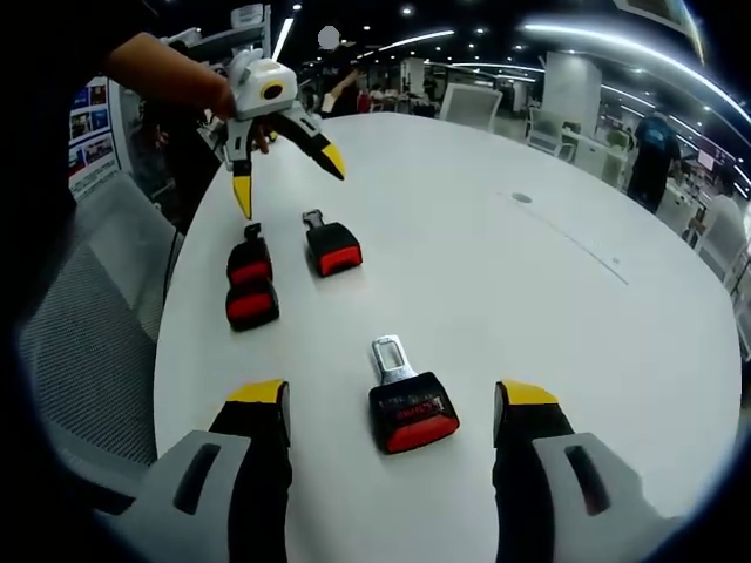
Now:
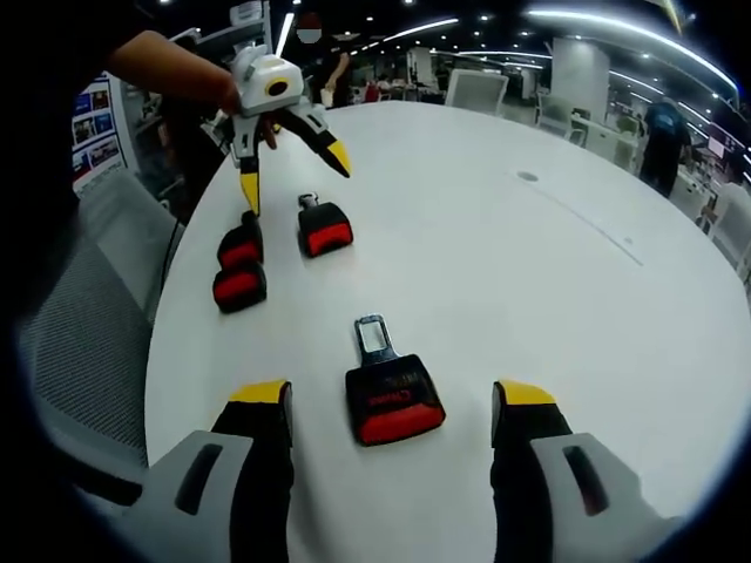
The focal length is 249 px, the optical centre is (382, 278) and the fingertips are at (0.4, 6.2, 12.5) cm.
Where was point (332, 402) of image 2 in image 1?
[355, 417]
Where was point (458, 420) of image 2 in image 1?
[471, 429]
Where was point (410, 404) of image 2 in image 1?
[430, 416]
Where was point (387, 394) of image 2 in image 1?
[410, 407]
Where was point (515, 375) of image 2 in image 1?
[517, 377]
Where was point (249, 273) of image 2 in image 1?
[262, 294]
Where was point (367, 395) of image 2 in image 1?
[392, 409]
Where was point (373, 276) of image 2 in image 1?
[383, 296]
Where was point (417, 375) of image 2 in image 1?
[434, 390]
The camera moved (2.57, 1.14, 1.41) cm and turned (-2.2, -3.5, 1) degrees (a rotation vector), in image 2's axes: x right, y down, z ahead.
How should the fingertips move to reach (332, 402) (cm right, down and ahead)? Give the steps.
Same point in image 1: (355, 417)
Lens distortion: noticeable, but triangulation still works here
Without the rotation = (355, 417) rotated by (2.2, 3.5, -1) degrees = (373, 404)
Parallax in x = 373 - 332 = 41 px
Pixels from centre = 373 - 382 = -9 px
Depth = (focal length × move right - pixels from centre × move ahead) / parallax = (249 × 2.57 - (-9) × 1.41) / 41 = (639.93 - (-12.69)) / 41 = 652.62 / 41 = 15.9 cm
Right of the camera ≈ -3.6 cm
Down from the camera ≈ 8.9 cm
From the fingertips = (right, down, depth) - fingertips = (-3.6, 8.9, 15.9) - (0.4, 6.2, 12.5) = (-4.0, 2.7, 3.4) cm
Between the fingers? no
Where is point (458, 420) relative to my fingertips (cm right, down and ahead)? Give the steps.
Same point in image 1: (471, 429)
Lens distortion: too large to triangulate
Estimated depth ≈ 14.0 cm
Right of the camera ≈ 5.0 cm
Down from the camera ≈ 9.4 cm
From the fingertips = (right, down, depth) - fingertips = (5.0, 9.4, 14.0) - (0.4, 6.2, 12.5) = (4.6, 3.2, 1.5) cm
Between the fingers? no
